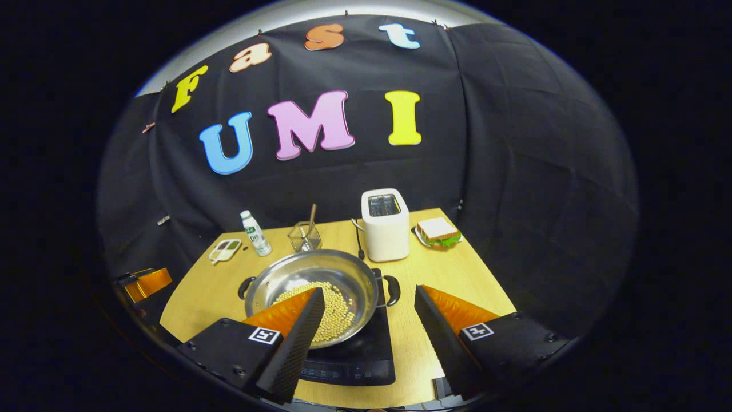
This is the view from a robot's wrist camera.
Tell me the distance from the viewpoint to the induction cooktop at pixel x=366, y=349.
Around 245 mm.
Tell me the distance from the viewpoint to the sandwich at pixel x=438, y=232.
Around 537 mm.
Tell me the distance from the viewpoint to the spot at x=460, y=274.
Around 419 mm.
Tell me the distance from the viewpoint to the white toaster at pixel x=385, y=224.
Around 458 mm.
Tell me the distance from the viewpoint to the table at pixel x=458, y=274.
Around 422 mm.
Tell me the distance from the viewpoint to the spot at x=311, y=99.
Around 646 mm.
